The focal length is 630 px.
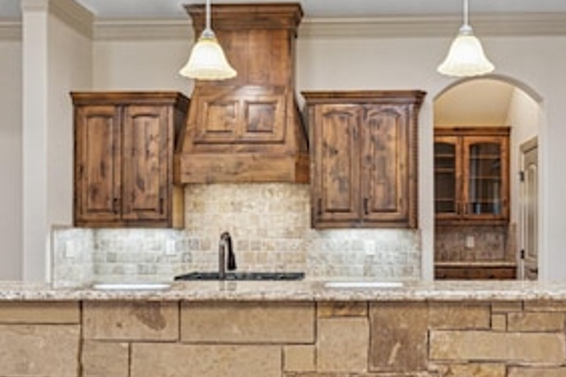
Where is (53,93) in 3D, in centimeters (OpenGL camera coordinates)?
(-164, 68, -492)

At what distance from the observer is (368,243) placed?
5.05m

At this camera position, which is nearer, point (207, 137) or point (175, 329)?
point (175, 329)

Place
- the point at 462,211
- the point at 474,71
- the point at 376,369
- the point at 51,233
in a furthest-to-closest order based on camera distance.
the point at 462,211, the point at 51,233, the point at 474,71, the point at 376,369

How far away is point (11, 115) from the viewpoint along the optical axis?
563 centimetres

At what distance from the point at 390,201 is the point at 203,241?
5.19 feet

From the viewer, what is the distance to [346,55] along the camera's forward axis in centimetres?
521

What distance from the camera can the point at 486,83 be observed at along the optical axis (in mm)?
7266

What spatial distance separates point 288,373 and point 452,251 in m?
5.73

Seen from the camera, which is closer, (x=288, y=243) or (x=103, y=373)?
(x=103, y=373)

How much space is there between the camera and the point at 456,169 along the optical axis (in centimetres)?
758

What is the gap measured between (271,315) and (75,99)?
3.37 meters

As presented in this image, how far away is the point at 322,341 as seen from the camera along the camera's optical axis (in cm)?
231

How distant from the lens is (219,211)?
5.30 meters

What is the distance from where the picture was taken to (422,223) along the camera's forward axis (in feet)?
16.3

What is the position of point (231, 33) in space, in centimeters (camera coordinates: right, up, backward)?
(-37, 118, -502)

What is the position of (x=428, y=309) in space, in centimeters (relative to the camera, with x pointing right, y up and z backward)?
(54, -45, -225)

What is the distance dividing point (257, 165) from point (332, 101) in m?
0.76

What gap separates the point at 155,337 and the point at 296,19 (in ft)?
10.6

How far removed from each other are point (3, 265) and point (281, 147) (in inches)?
103

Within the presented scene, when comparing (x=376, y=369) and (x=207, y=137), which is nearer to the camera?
(x=376, y=369)

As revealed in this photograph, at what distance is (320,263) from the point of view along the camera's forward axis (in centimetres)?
510

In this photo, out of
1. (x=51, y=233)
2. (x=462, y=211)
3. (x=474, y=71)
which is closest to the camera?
(x=474, y=71)
